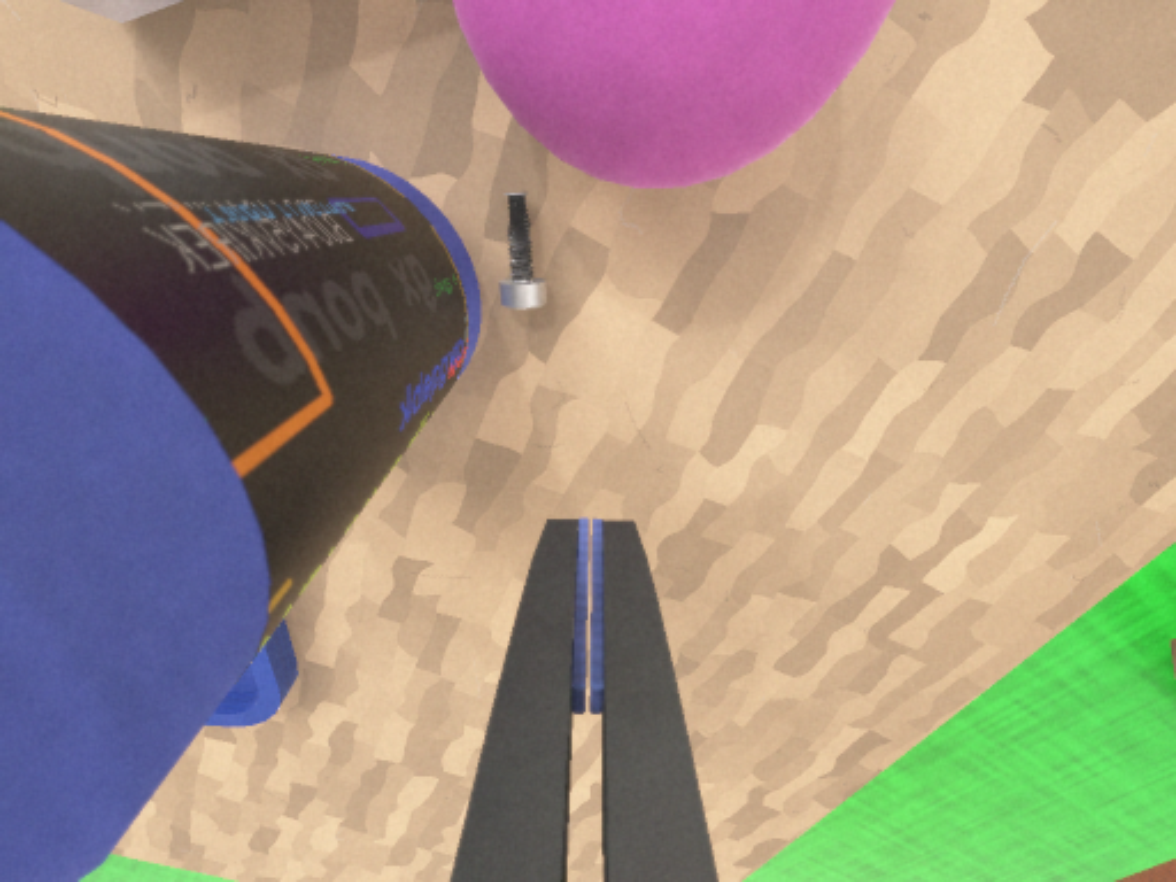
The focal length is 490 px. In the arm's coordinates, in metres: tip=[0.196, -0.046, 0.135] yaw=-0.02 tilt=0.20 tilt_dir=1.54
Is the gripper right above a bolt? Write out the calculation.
Bolt: pixel (522, 281)
Where the gripper would land: (591, 430)
Error right in the picture ≈ -0.017 m
Error up in the picture ≈ 0.044 m
Picture right, in the arm's axes = (cos(yaw), sin(yaw)) = (cos(-0.02), sin(-0.02)) = (1.000, -0.020)
Picture up, in the arm's axes = (-sin(yaw), cos(yaw)) = (0.020, 1.000)
Move = error right · picture right + error up · picture up = -0.017 · (1.000, -0.020) + 0.044 · (0.020, 1.000) = (-0.016, 0.044) m
Goal = tip + move = (0.196, -0.046) + (-0.016, 0.044) = (0.180, -0.002) m
Distance to move = √((-0.016)² + 0.044²) = 0.047 m
Lined up (within 0.02 m)? 0.047 ≥ 0.02, so no
